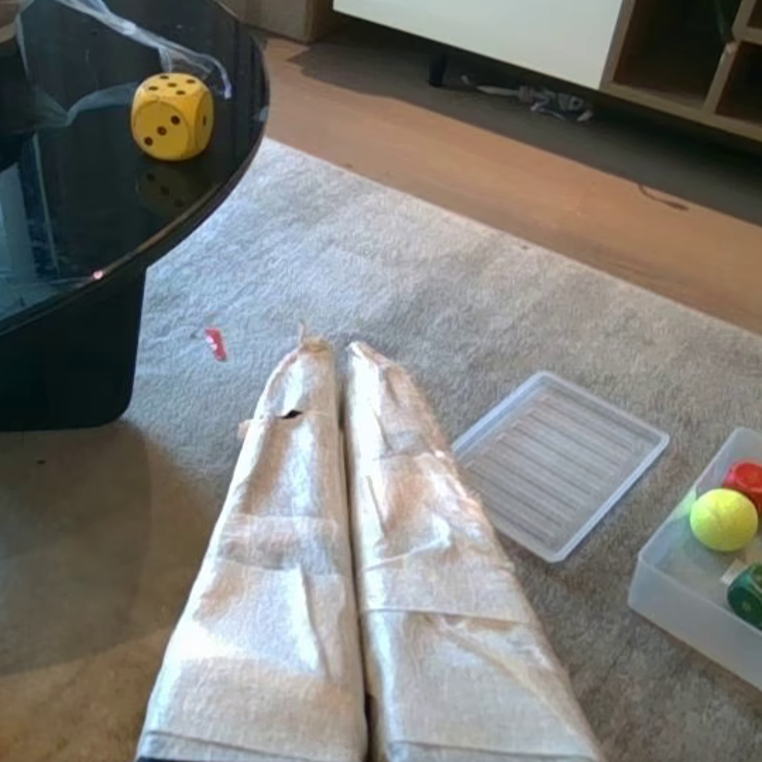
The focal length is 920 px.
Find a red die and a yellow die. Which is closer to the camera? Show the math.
Red die: at (752, 480), depth ~ 100.5 cm
Yellow die: at (170, 109), depth ~ 68.1 cm
Compare the depths: 68.1 < 100.5
Answer: yellow die
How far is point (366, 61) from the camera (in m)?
1.98
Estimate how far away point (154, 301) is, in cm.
131.9
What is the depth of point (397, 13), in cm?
181.3
